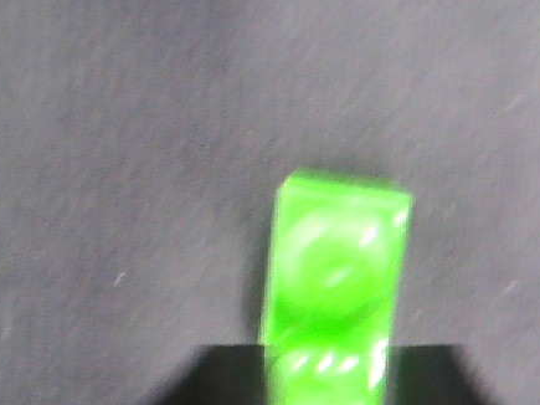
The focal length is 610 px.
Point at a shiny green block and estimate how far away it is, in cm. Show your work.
Pixel: (340, 227)
Edges: (264, 309), (391, 327)
Size in the image = √((391 − 264)² + (327 − 309)²) = 128 px
Physical size ≈ 3.1 cm
Depth = focal length × physical size ÷ size in the image = 610 × 3.1 ÷ 128 = 14.8 cm
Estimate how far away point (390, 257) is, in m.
0.15
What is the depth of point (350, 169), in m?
0.17
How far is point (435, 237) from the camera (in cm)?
17.0
